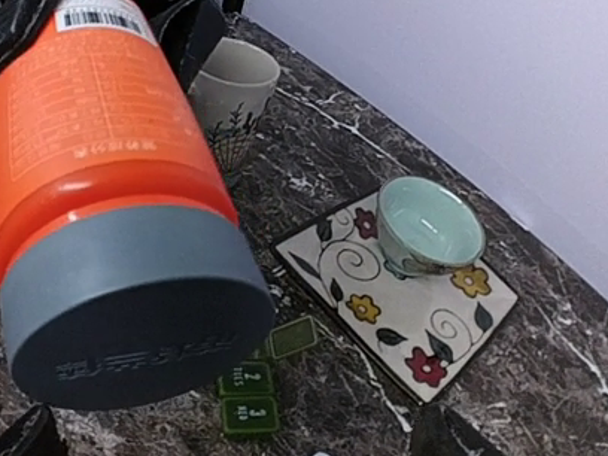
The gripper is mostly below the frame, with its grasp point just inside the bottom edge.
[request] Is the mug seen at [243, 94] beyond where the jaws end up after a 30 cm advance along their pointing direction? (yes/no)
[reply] Yes.
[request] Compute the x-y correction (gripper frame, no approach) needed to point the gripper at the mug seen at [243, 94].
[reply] Right by 0.3 cm, down by 3.9 cm.
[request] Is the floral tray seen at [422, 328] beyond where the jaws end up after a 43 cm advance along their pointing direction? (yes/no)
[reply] No.
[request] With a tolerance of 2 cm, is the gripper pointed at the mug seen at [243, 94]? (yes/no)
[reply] No.
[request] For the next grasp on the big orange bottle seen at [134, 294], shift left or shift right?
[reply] Left!
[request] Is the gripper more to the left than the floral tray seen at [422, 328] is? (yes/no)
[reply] Yes.
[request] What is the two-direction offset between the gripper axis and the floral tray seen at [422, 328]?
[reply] Right by 17.1 cm, down by 23.1 cm.
